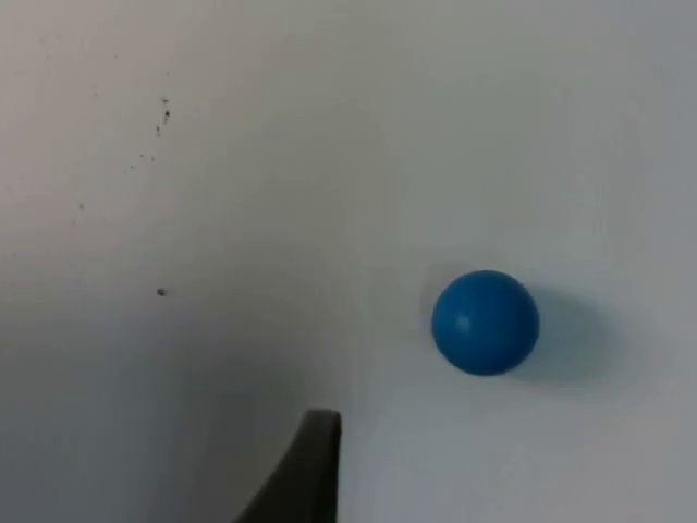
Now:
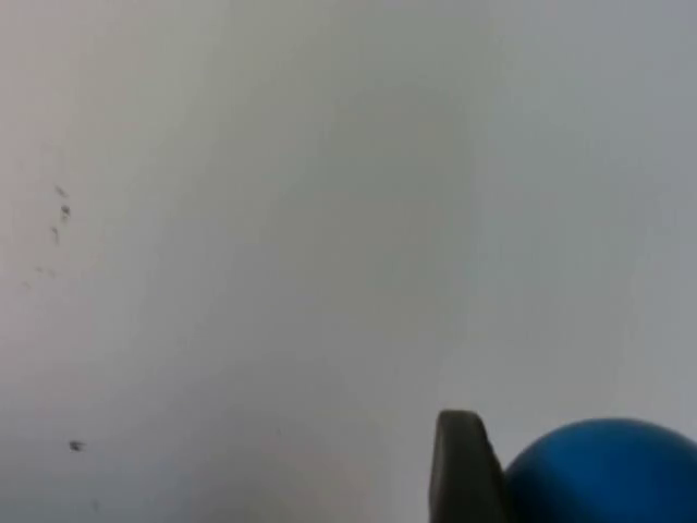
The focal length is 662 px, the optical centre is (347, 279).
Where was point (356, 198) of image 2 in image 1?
[381, 110]
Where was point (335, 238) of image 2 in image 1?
[362, 142]
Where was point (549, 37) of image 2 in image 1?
out of view
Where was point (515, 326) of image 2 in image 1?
[503, 221]
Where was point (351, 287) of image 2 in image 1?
[373, 183]
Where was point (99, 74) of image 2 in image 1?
out of view
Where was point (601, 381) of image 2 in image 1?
[567, 268]
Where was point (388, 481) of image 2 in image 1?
[395, 339]
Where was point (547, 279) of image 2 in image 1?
[530, 184]
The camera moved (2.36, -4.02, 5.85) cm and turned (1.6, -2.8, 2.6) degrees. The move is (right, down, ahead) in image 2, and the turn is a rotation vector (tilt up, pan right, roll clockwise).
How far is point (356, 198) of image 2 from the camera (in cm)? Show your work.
Match in image 1: (381, 110)
Lens distortion: small
Without the rotation = (381, 110) rotated by (-1.6, 2.8, -2.6) degrees = (406, 127)
Parallax in y = 127 - 198 = -71 px
Pixels from centre = 127 - 279 = -152 px
Depth = (focal length * move down - pixels from centre * move ahead) / parallax = (662 * (-4.02) - (-152) * 5.85) / (-71) = (-2661.24 - (-889.2)) / (-71) = -1772.04 / (-71) = 25.0 cm
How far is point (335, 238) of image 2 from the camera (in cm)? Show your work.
Match in image 1: (362, 142)
Lens distortion: small
Without the rotation = (362, 142) rotated by (-1.6, 2.8, -2.6) degrees = (388, 160)
Parallax in y = 160 - 238 = -78 px
Pixels from centre = 160 - 279 = -119 px
Depth = (focal length * move down - pixels from centre * move ahead) / parallax = (662 * (-4.02) - (-119) * 5.85) / (-78) = (-2661.24 - (-696.15)) / (-78) = -1965.09 / (-78) = 25.2 cm
